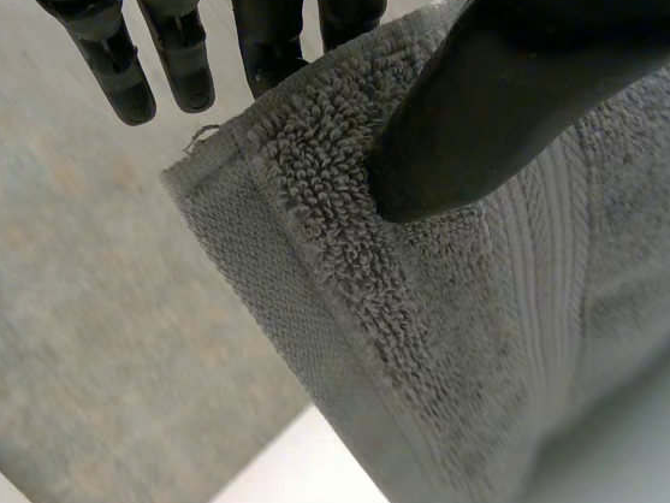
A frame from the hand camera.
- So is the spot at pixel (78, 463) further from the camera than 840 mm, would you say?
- no
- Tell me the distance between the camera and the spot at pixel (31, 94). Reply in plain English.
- The spot at pixel (31, 94) has a depth from the camera of 577 mm.
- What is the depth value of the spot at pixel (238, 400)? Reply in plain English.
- The image puts the spot at pixel (238, 400) at a depth of 646 mm.
